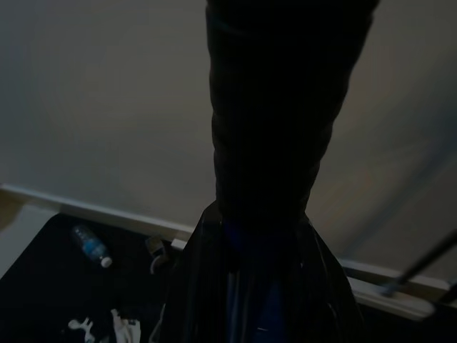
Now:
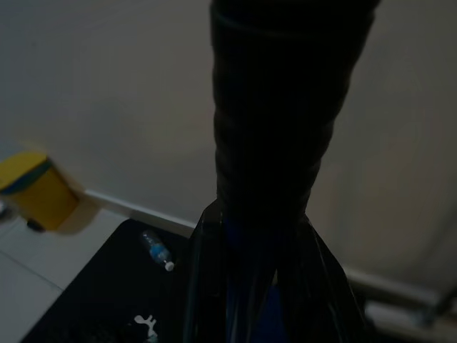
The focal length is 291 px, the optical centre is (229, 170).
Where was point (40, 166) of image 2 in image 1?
out of view
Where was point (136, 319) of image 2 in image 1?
[70, 324]
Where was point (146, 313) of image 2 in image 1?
[82, 315]
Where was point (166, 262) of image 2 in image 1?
[102, 258]
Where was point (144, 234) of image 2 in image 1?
[76, 229]
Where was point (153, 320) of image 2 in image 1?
[90, 323]
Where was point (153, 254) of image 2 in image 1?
[86, 251]
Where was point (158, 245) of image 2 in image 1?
[93, 240]
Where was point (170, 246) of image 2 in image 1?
[107, 240]
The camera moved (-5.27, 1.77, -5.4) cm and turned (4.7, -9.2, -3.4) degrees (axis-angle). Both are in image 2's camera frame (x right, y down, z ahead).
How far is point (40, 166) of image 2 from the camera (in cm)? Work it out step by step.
Match in image 1: out of view, so can't triangulate
Depth by eye ≈ 113.1 cm
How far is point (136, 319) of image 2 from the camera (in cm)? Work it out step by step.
Match in image 1: (70, 324)
Lens distortion: small
Without the rotation = (70, 324) rotated by (-4.7, 9.2, 3.4) degrees = (112, 335)
Parallax in x = 112 - 136 = -24 px
Pixels from centre = 112 - 229 = -117 px
Depth = (focal length × move right - pixels from centre × move ahead) / parallax = (291 × (-5.27) - (-117) × (-5.4)) / (-24) = (-1533.57 - 631.8) / (-24) = -2165.37 / (-24) = 90.2 cm
